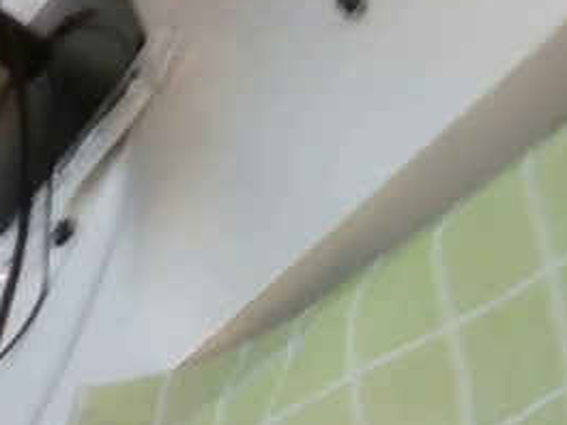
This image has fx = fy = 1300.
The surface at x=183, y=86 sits 66.4 centimetres from the camera.
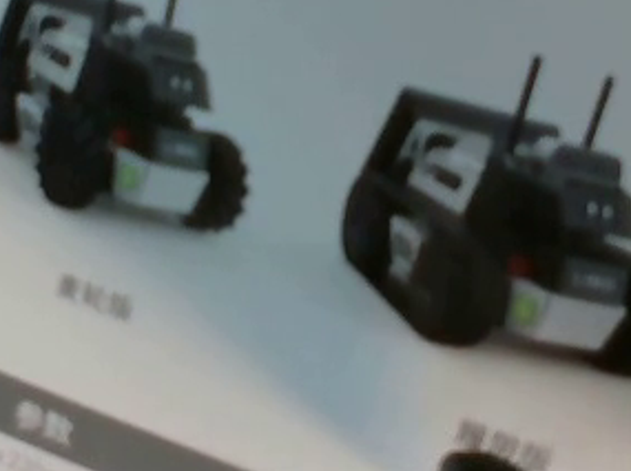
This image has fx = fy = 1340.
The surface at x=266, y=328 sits 14.1 centimetres from the camera.
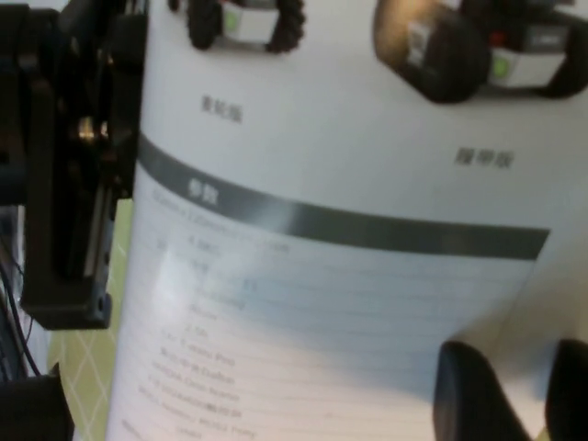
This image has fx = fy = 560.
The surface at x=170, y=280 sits 12.2 centimetres from the camera.
